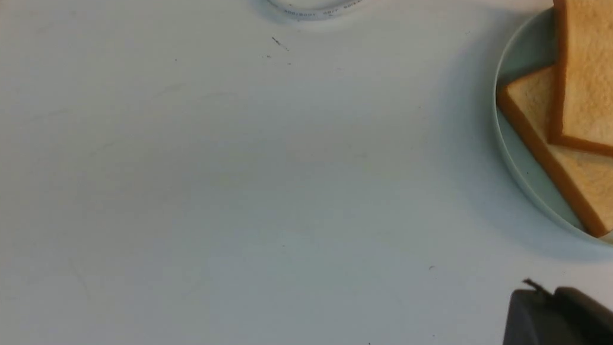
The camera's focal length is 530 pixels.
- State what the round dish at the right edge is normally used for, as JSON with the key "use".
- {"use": "holding or serving food"}
- Tell me how far into the scene the plate near x=508, y=145 sits, measured from the camera. (Unit: inches)
- 14.1 inches
- How far from the plate near x=508, y=145 is the point at x=229, y=46 (inches)?
- 7.8 inches
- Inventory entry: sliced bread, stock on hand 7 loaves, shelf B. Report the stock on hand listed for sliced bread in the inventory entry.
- The inventory entry lists 7 loaves of sliced bread on hand.
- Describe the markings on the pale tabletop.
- The pale surface has a few small dark scratches and specks scattered across it.
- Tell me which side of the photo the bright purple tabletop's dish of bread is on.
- The tabletop is a pale whitish-grey rather than bright purple, and the dish of bread is on the right side.
